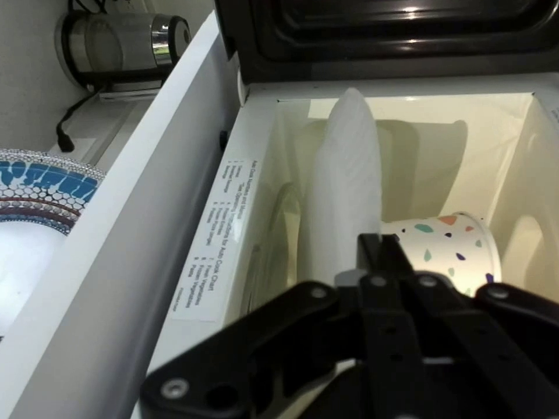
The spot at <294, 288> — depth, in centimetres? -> About 12.1 cm
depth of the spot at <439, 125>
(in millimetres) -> About 343 mm
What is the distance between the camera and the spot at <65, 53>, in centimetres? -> About 91.4 cm
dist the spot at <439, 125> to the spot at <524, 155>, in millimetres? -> About 69 mm
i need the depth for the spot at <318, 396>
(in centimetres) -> About 8.6 cm
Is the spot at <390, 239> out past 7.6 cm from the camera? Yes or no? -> Yes
